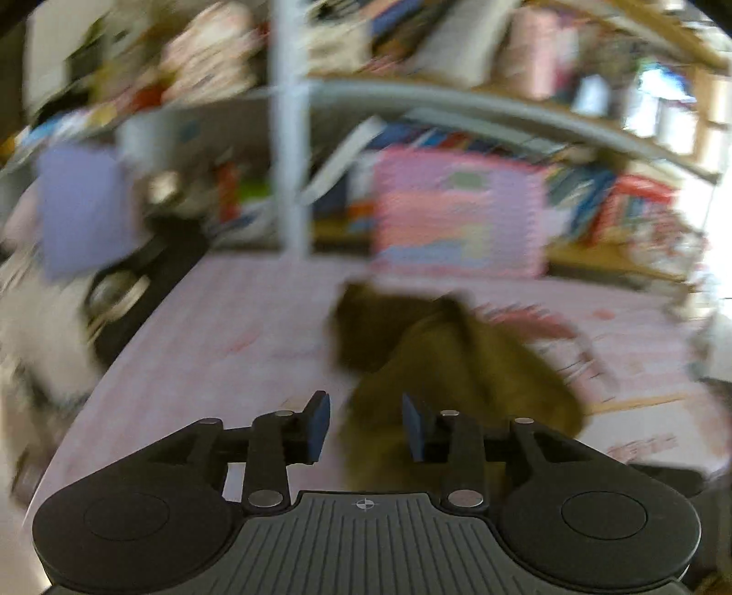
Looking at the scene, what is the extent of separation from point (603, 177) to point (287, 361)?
708mm

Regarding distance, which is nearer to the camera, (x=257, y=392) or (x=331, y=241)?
(x=257, y=392)

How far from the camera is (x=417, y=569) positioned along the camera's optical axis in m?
0.042

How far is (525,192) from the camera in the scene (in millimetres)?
552

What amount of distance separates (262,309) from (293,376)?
14.0 cm

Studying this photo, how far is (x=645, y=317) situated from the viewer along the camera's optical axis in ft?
1.665

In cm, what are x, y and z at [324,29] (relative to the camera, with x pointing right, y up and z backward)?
(-6.7, 44.6, -38.9)

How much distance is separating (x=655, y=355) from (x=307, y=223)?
2.175 ft

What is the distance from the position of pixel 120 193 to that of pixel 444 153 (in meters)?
0.548

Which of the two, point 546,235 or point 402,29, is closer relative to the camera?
point 402,29

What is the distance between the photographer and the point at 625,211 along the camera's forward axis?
0.619 metres

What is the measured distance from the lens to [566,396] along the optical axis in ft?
0.934

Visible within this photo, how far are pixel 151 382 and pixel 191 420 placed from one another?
0.087 metres

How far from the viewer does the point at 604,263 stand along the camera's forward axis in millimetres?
597

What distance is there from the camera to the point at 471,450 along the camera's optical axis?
77 millimetres

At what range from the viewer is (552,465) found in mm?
65

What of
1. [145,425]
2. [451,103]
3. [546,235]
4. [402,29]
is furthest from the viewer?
[546,235]

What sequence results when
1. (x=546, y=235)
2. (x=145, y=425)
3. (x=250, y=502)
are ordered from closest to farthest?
(x=250, y=502) → (x=145, y=425) → (x=546, y=235)

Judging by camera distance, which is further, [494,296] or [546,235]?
[546,235]

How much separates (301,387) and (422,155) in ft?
1.389

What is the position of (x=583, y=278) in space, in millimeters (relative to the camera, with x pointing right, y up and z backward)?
(464, 80, -626)

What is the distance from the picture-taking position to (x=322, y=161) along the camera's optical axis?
533 mm

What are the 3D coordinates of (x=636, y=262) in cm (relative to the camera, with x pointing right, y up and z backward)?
(63.8, 12.7, -61.6)
